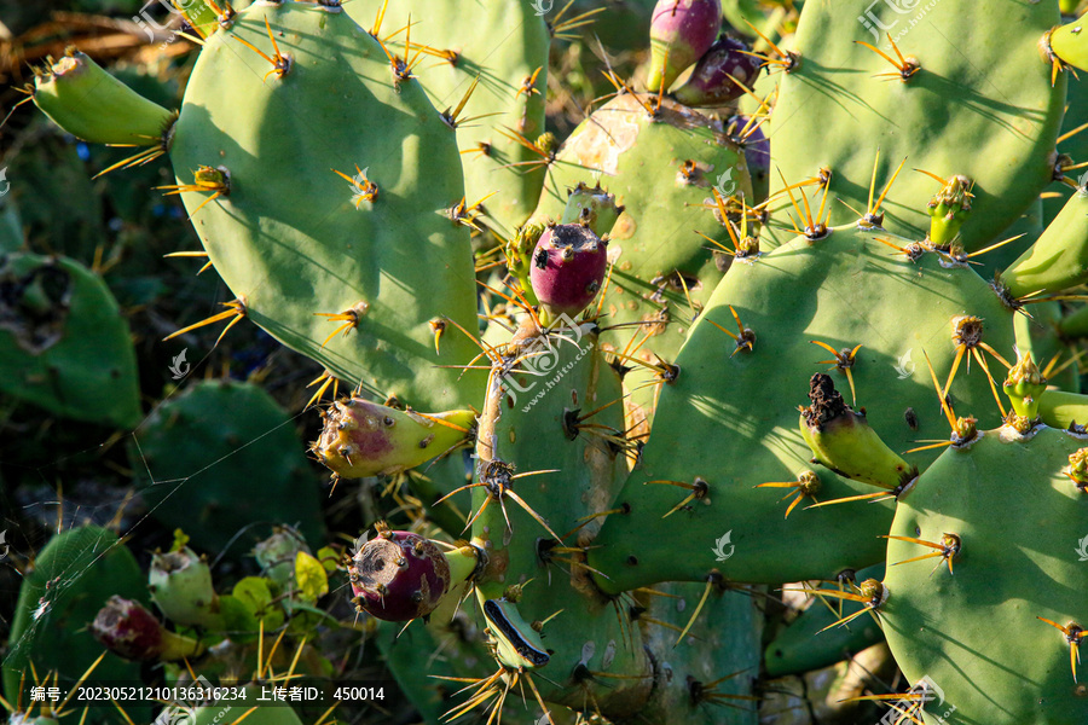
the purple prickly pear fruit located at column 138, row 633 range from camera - 69 cm
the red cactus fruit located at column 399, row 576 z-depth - 48 cm
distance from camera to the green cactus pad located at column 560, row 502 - 56 cm
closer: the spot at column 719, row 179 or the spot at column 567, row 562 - The spot at column 567, row 562
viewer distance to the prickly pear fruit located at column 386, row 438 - 52 cm
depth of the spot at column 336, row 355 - 60 cm
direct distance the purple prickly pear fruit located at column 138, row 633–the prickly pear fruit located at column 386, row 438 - 27 cm
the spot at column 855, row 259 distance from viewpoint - 55 cm
